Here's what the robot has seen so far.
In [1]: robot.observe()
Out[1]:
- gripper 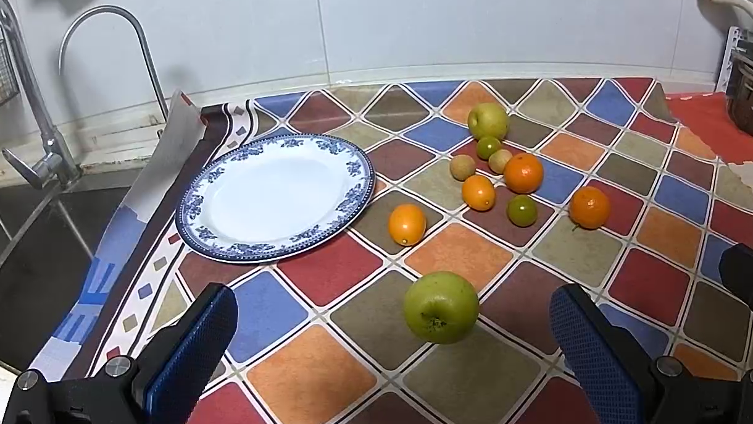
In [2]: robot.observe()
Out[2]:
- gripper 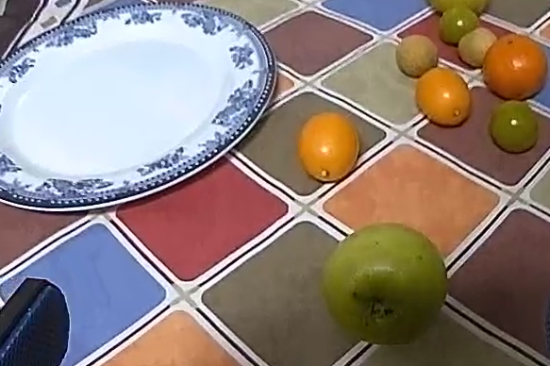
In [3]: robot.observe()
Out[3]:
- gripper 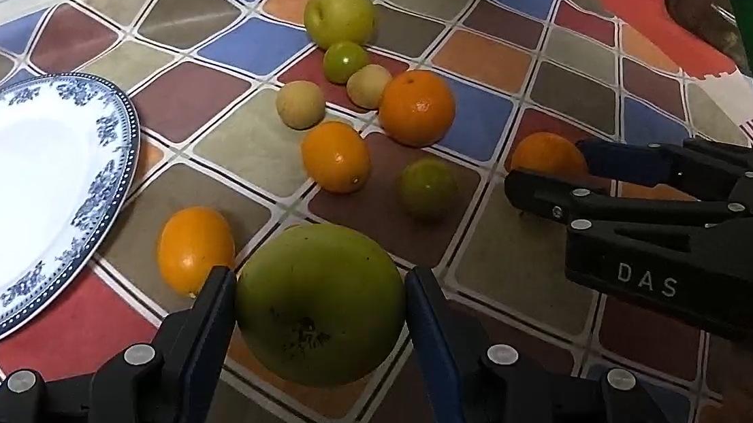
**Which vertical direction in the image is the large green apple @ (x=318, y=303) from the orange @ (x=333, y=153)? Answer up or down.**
down

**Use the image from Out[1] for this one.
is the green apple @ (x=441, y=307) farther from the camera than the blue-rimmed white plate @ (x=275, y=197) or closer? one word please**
closer

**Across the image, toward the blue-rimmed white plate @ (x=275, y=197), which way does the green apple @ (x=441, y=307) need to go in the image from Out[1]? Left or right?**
left

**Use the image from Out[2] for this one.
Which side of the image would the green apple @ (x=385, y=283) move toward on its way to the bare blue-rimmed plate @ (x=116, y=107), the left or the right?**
left

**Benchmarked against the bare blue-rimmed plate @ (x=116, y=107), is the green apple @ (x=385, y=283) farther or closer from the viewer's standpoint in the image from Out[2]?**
closer

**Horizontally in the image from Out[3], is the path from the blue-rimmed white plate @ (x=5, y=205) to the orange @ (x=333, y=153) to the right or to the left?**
right

